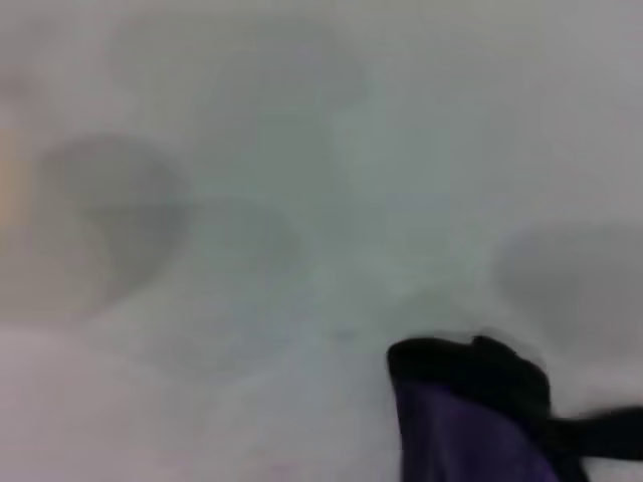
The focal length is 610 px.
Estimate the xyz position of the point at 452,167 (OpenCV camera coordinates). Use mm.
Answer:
(52, -32, 257)

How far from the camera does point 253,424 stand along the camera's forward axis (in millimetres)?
230

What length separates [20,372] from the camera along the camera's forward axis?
234 millimetres

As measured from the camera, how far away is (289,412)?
23.2cm

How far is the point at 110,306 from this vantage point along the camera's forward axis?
23.9 centimetres

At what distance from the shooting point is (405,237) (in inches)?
9.84

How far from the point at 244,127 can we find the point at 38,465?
15.4 cm

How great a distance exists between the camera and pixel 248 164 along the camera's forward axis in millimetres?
255

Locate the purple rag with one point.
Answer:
(471, 427)

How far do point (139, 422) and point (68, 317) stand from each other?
49 mm

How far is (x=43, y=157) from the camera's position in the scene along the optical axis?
255 mm

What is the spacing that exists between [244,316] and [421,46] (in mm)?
142

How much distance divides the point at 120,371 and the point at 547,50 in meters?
0.226

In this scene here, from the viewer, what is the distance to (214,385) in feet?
0.766

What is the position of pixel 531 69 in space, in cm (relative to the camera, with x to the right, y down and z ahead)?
(9.0, -7.6, 27.0)

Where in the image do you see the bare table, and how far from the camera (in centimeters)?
(252, 201), 25.1 centimeters
